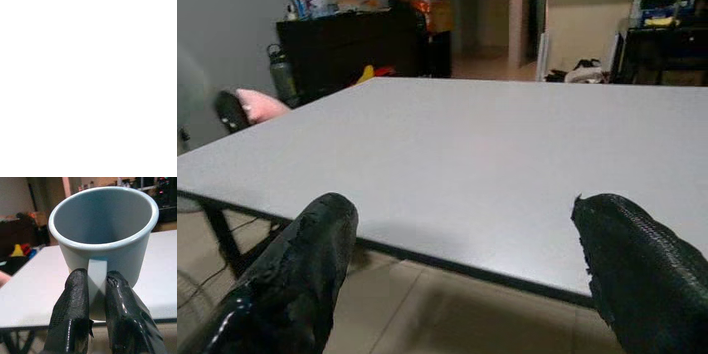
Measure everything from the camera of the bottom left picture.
Query: Given 20 cm, is the surface at (93, 263) nearer the camera than that? Return a boolean.
Result: True
Query: What distance separates the mug at (106, 229) from the surface at (165, 296)?
Result: 29.0 cm.
Query: what depth is the mug at (106, 229) at
Result: 15.6 cm.
